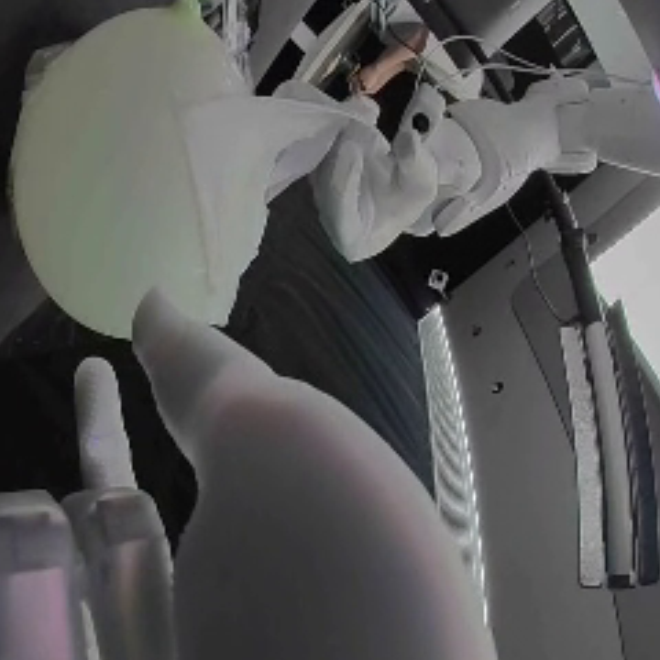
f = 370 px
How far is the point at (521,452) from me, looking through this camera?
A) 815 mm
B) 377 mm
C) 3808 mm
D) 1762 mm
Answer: D) 1762 mm
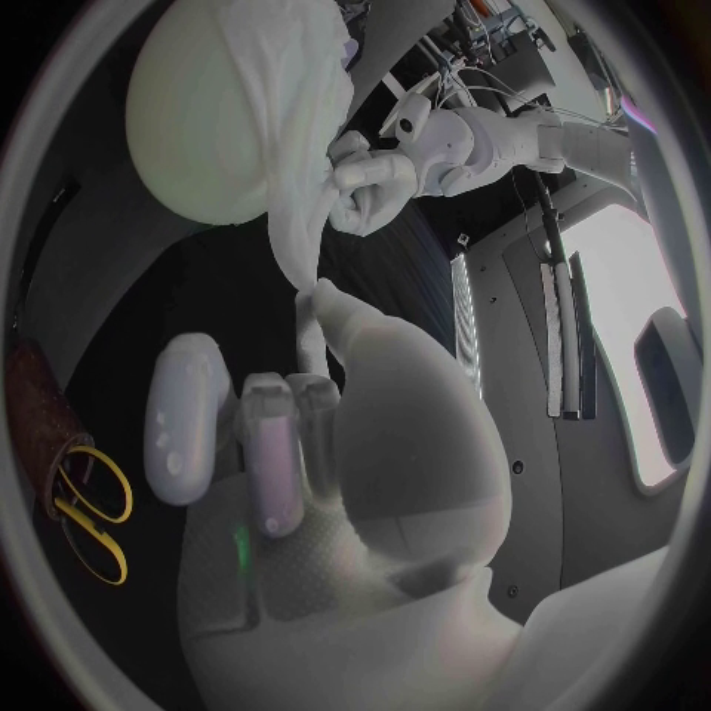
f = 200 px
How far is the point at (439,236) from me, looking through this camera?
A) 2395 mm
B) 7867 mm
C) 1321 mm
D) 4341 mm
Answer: A) 2395 mm
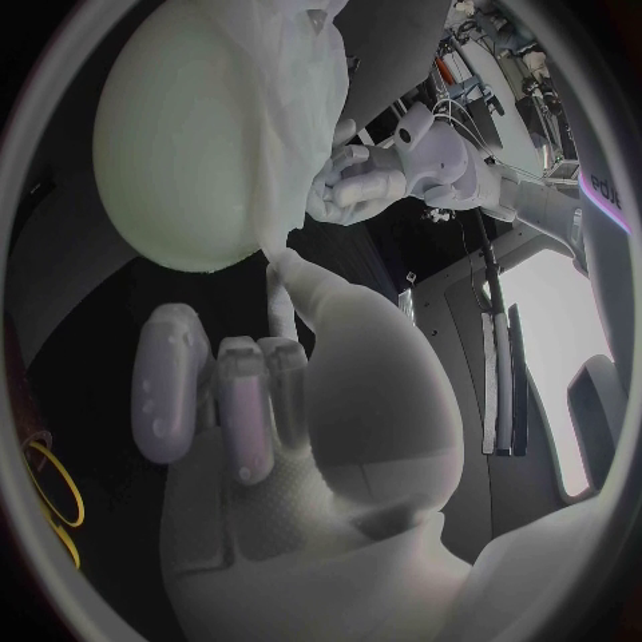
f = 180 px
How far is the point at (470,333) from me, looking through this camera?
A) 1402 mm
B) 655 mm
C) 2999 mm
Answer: A) 1402 mm
